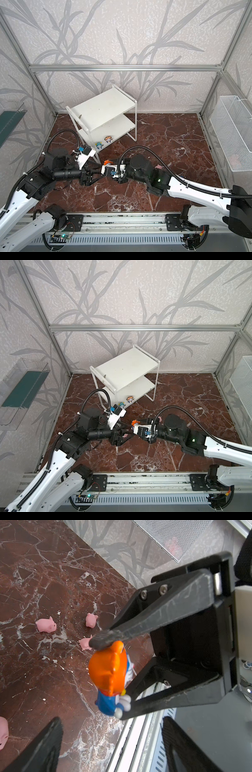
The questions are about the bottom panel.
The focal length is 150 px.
Please report the distance between the fingertips and the pig seen at (84, 644). -> approx 30.8 cm
how to center the jaws on the orange figurine seen at (108, 669)? left or right, up or down, how much -> You'd go 0.2 cm to the left and 3.7 cm up.
From this vantage point, how far off is the orange figurine seen at (108, 669)? -> It's about 8.3 cm away.
